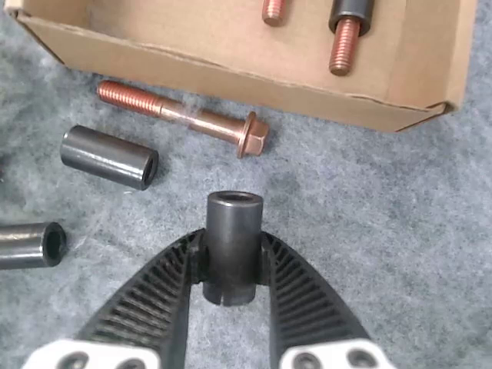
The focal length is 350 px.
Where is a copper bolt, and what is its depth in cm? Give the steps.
Pixel: (185, 115)
Edges: (128, 85), (264, 142)
Apparent size = √((264 - 128)² + (142 - 85)²) = 147 px
Physical size ≈ 6.5 cm
Depth = focal length · physical size / apparent size = 350 · 6.5 / 147 = 15.5 cm
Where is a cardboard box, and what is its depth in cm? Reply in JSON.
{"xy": [231, 69], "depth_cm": 11.9}
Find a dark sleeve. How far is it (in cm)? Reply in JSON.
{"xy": [232, 231], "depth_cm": 11.0}
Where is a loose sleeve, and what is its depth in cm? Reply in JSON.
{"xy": [110, 156], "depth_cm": 13.8}
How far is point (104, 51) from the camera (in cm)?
12.2
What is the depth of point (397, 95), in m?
0.155
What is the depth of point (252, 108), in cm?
15.7
